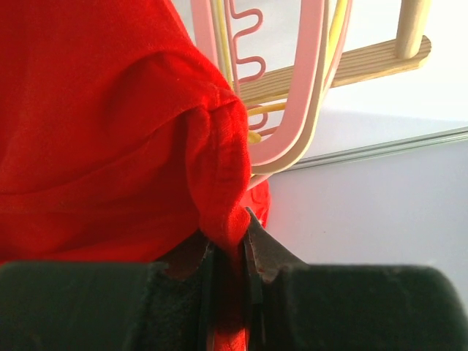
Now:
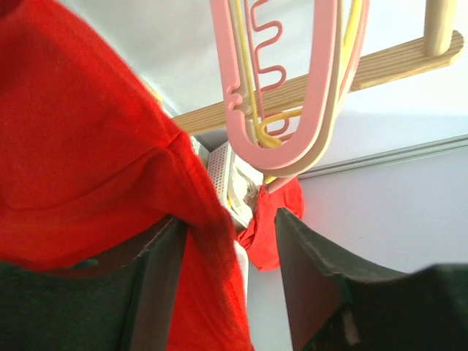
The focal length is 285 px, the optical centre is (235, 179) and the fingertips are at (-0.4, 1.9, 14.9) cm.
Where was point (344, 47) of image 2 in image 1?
[330, 38]
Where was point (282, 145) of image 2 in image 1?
[264, 140]
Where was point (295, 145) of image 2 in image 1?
[279, 140]
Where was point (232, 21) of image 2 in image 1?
[211, 4]
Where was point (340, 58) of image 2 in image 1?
[326, 50]
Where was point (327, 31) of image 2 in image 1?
[315, 21]
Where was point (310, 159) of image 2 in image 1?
[294, 155]
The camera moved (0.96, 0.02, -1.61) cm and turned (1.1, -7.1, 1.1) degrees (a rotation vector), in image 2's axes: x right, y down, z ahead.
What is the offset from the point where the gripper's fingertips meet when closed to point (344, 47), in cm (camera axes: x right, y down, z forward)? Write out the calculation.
Match in image 1: (330, 38)
Lens distortion: small
With the camera's turn undone = (330, 38) rotated by (-1.1, 7.1, -1.1) degrees = (367, 36)
Parallax in x = 367 − 344 = 23 px
Pixels from centre = 367 − 235 = 132 px
Depth = (focal length × move right − pixels from centre × move ahead) ÷ parallax = (285 × 0.96 − 132 × (-1.61)) ÷ 23 = (273.6 − (-212.52)) ÷ 23 = 486.12 ÷ 23 = 21.1 cm
Right of the camera = (x − centre x) × depth ÷ focal length = (344 − 235) × 21.1 ÷ 285 = 8.1 cm
Down from the camera = (y − centre y) × depth ÷ focal length = (47 − 179) × 21.1 ÷ 285 = -9.8 cm
From the fingertips = (right, down, depth) − fingertips = (8.1, -9.8, 21.1) − (-0.4, 1.9, 14.9) = (8.5, -11.7, 6.2) cm
Would closing now pinch that exact spot? no
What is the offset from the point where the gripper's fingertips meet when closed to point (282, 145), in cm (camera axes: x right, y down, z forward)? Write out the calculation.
Match in image 1: (264, 140)
Lens distortion: small
With the camera's turn undone = (264, 140) rotated by (-1.1, 7.1, -1.1) degrees = (299, 144)
Parallax in x = 299 − 282 = 17 px
Pixels from centre = 299 − 235 = 64 px
Depth = (focal length × move right − pixels from centre × move ahead) ÷ parallax = (285 × 0.96 − 64 × (-1.61)) ÷ 17 = (273.6 − (-103.04)) ÷ 17 = 376.64 ÷ 17 = 22.2 cm
Right of the camera = (x − centre x) × depth ÷ focal length = (282 − 235) × 22.2 ÷ 285 = 3.7 cm
Down from the camera = (y − centre y) × depth ÷ focal length = (145 − 179) × 22.2 ÷ 285 = -2.6 cm
From the fingertips = (right, down, depth) − fingertips = (3.7, -2.6, 22.2) − (-0.4, 1.9, 14.9) = (4.1, -4.5, 7.3) cm
Would closing now pinch that exact spot? no
